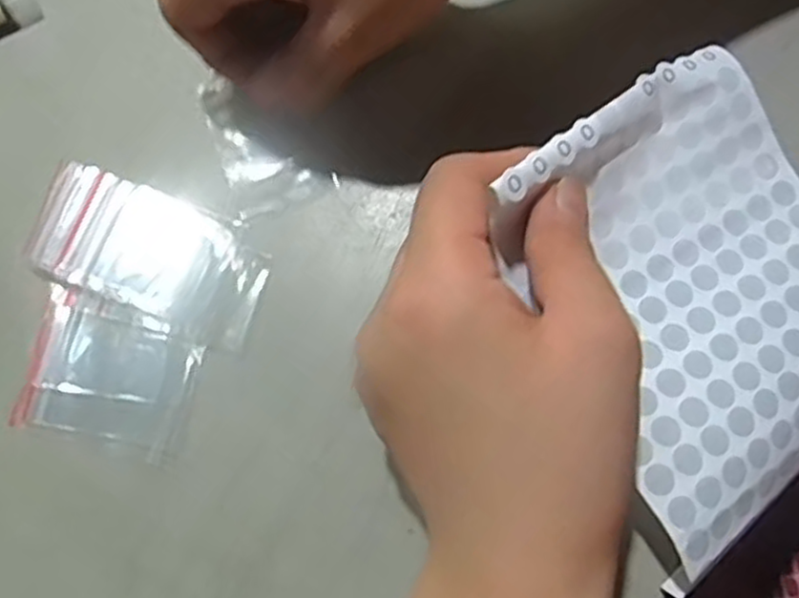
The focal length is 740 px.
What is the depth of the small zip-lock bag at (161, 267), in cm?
27.2
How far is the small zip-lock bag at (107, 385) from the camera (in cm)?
26.5
